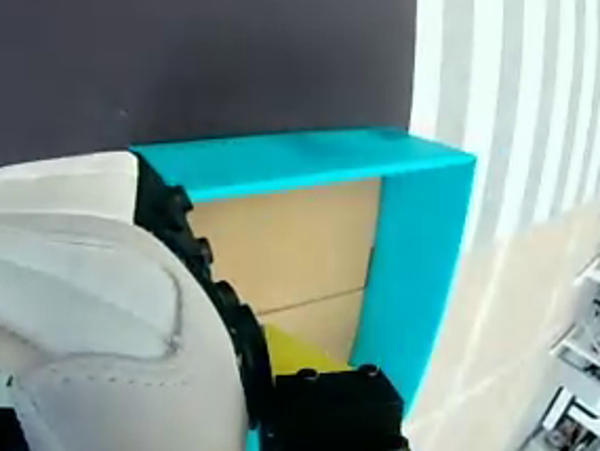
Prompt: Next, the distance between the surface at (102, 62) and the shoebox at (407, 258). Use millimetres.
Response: 391 millimetres

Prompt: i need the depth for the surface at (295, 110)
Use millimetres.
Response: 445 millimetres

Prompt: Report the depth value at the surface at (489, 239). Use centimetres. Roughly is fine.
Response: 227 centimetres

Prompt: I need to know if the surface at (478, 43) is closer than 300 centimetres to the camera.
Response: yep

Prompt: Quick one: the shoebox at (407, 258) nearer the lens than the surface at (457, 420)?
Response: yep

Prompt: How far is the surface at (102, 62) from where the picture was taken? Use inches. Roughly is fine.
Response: 13 inches

